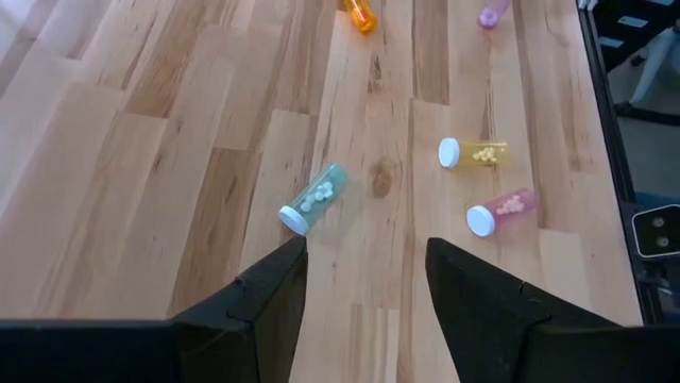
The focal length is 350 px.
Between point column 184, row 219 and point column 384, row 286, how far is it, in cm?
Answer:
around 16.9 cm
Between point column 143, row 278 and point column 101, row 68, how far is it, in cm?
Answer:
around 19.7 cm
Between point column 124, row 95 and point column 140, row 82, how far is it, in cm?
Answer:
around 1.8 cm
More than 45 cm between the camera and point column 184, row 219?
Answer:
no
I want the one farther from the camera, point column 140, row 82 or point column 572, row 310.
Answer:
point column 140, row 82
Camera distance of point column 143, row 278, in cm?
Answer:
around 25.4 cm
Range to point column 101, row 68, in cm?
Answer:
around 30.8 cm
